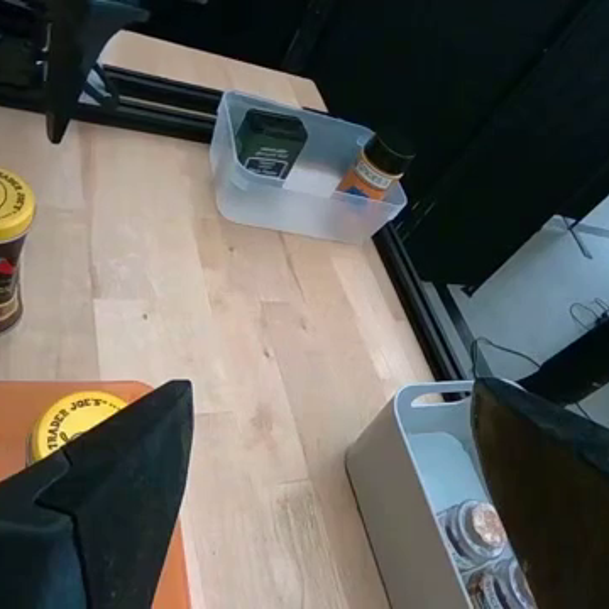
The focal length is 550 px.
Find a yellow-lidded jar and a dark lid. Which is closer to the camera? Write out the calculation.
Yellow-lidded jar: at (82, 408), depth ~ 24.0 cm
Dark lid: at (389, 153), depth ~ 50.5 cm
Depths: 24.0 < 50.5
Closer: yellow-lidded jar
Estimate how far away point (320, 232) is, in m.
0.557
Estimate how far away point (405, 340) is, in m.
0.525
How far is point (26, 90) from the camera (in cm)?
48.7
